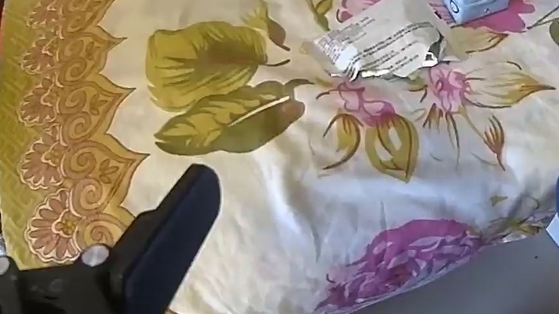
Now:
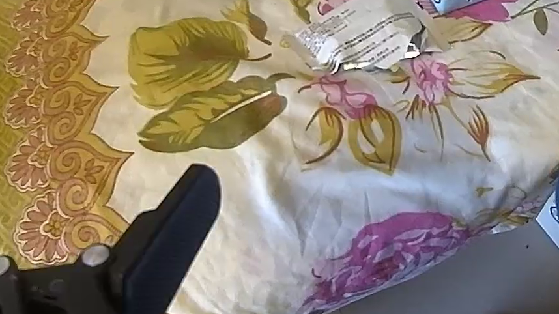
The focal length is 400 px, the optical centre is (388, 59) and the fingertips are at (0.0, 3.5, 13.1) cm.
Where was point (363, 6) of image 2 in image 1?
[382, 15]
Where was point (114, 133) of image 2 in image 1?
[130, 134]
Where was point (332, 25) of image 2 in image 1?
[351, 32]
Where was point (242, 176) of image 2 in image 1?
[259, 181]
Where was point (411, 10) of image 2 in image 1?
[429, 19]
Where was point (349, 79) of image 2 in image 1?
[367, 86]
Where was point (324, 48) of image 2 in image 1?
[343, 55]
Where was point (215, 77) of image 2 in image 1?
[233, 81]
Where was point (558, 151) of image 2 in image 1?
out of view
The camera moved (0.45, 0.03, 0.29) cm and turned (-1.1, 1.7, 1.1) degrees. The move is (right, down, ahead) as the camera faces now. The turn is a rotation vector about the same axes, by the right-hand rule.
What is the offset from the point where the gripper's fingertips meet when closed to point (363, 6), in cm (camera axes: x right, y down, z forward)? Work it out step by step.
Match in image 1: (382, 15)
Lens distortion: small
With the camera's turn undone = (382, 15) rotated by (1.1, -1.7, -1.1) degrees = (369, 7)
Parallax in x = 369 - 363 = 6 px, too small to triangulate
Estimated depth ~ 28.6 cm
Right of the camera = (x - centre x) * depth / focal length = (363 - 388) * 28.6 / 400 = -1.8 cm
Down from the camera = (y - centre y) * depth / focal length = (6 - 59) * 28.6 / 400 = -3.8 cm
From the fingertips = (right, down, depth) - fingertips = (-1.8, -3.8, 28.6) - (0.0, 3.5, 13.1) = (-1.8, -7.3, 15.5) cm
Between the fingers? no
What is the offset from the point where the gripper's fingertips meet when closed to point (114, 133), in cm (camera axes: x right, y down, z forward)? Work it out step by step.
Match in image 1: (130, 134)
Lens distortion: too large to triangulate
Estimated depth ~ 23.5 cm
Right of the camera ~ -19.6 cm
Down from the camera ~ 5.3 cm
From the fingertips = (right, down, depth) - fingertips = (-19.6, 5.3, 23.5) - (0.0, 3.5, 13.1) = (-19.6, 1.8, 10.4) cm
Between the fingers? no
